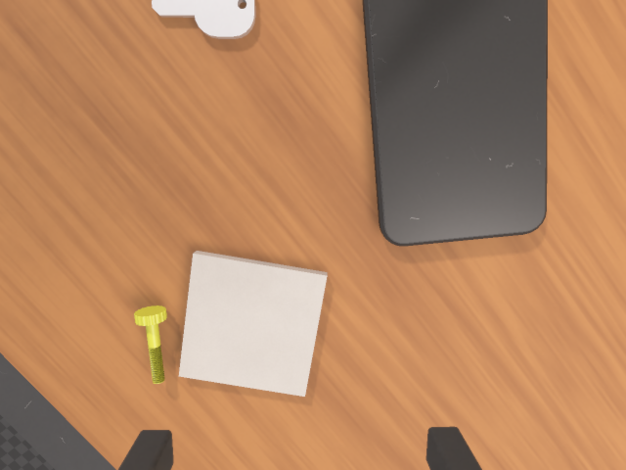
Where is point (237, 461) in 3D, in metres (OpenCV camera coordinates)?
(-0.041, 0.123, 0.219)

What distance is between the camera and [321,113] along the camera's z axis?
18.4 centimetres

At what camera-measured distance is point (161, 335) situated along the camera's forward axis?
206 mm

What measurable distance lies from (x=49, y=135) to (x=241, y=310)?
0.396ft

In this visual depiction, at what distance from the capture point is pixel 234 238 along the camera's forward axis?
19.6cm

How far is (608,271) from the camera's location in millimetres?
197

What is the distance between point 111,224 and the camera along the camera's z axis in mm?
195

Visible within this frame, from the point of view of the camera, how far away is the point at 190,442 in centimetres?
21.7

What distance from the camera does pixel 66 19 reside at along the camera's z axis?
17.8 cm

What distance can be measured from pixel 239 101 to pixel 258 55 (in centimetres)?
2.2

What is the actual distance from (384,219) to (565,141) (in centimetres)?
9.0

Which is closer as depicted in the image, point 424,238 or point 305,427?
point 424,238

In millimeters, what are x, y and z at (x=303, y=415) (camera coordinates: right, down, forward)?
(-5, 95, 213)

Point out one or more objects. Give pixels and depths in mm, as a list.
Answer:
- key (212,16): 174 mm
- tile (250,323): 198 mm
- phone (458,117): 176 mm
- bolt (154,337): 196 mm

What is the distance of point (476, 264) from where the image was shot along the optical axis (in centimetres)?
19.7

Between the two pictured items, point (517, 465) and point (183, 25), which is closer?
point (183, 25)

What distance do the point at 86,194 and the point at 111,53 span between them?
0.214 ft

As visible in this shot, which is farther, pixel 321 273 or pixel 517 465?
pixel 517 465
